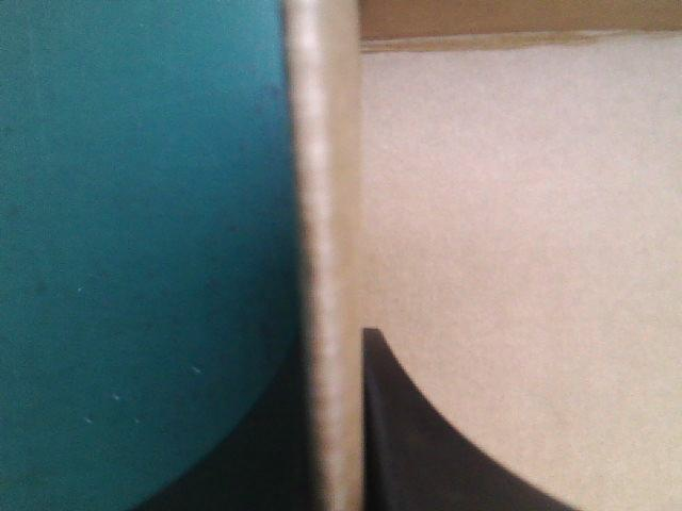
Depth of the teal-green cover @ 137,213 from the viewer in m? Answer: 0.138
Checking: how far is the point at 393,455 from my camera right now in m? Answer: 0.070
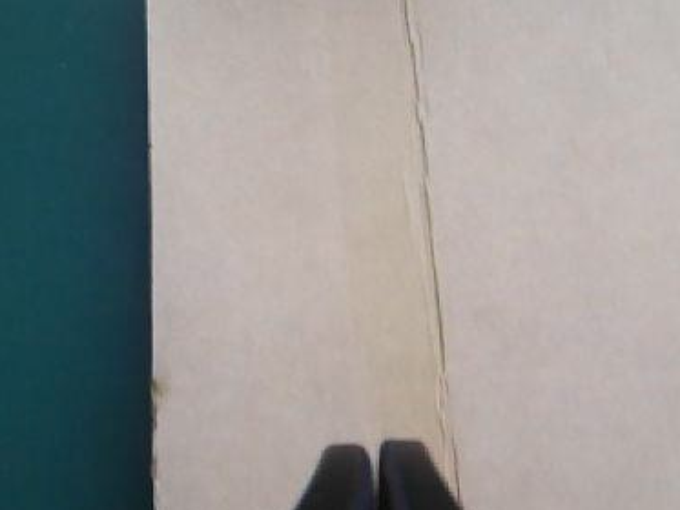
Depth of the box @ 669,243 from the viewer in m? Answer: 0.303
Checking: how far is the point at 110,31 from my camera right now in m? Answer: 0.310
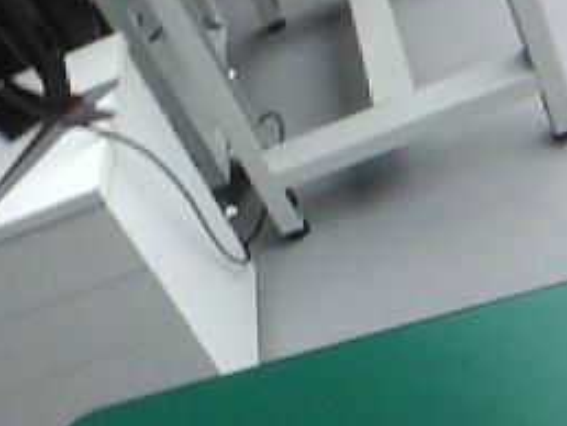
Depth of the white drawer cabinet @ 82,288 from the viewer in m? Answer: 1.520
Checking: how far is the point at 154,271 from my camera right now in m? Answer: 1.514
